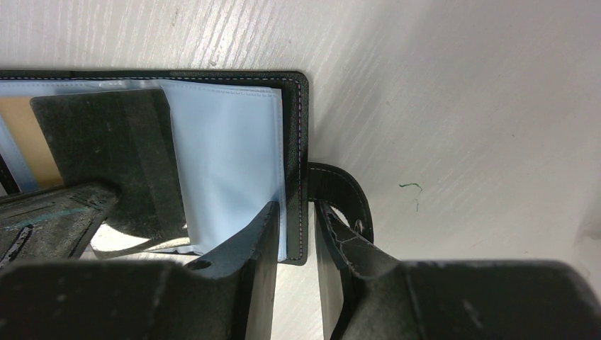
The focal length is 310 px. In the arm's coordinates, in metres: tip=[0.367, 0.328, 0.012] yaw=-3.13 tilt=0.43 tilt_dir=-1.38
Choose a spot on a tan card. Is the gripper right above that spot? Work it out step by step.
Tan card: pixel (18, 115)
Spot straight below the gripper: (295, 203)
Gap right in the picture ~ -0.126 m
Gap up in the picture ~ 0.043 m
Picture right, in the arm's axes = (cos(yaw), sin(yaw)) = (cos(-3.13), sin(-3.13)) = (-1.000, -0.012)
Picture up, in the arm's axes = (-sin(yaw), cos(yaw)) = (0.012, -1.000)
Move = gap right * picture right + gap up * picture up = -0.126 * (-1.000, -0.012) + 0.043 * (0.012, -1.000) = (0.127, -0.041) m
Goal = tip + move = (0.367, 0.328) + (0.127, -0.041) = (0.494, 0.287) m
Distance to move = sqrt(0.127**2 + (-0.041)**2) = 0.133 m
Lined up (within 0.02 m)? 0.133 >= 0.02, so no
